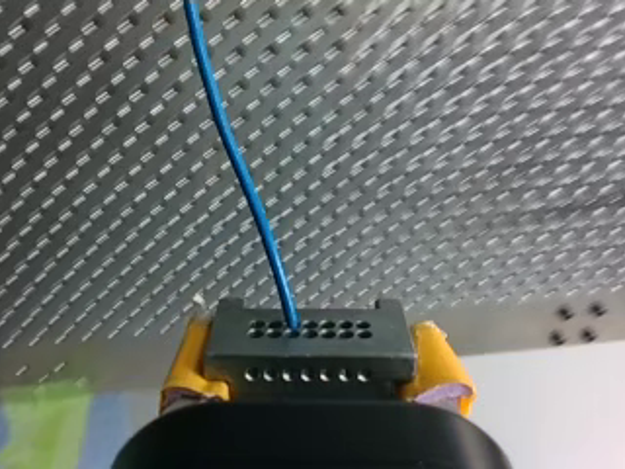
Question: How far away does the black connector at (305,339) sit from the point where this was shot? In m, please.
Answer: 0.117

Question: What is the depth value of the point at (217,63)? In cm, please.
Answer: 35.9

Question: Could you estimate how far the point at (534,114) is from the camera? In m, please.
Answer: 0.406

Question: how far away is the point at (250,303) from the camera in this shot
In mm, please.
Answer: 466

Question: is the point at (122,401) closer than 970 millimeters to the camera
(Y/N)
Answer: Y

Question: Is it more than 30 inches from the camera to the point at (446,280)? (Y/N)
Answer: N

